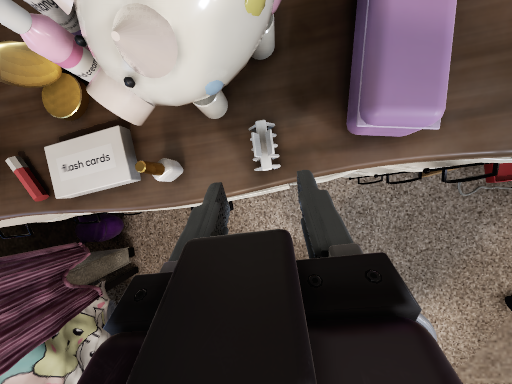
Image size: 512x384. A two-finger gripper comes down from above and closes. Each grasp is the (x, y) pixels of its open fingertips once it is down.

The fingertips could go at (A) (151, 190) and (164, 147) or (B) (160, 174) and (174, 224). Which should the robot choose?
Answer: A

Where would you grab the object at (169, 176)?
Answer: [[144, 181], [175, 157]]

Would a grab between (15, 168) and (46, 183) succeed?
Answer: No

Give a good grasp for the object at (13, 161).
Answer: [[17, 189], [46, 165]]

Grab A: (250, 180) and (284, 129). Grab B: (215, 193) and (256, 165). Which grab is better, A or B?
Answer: A

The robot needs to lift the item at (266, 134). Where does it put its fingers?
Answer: [[243, 152], [287, 144]]

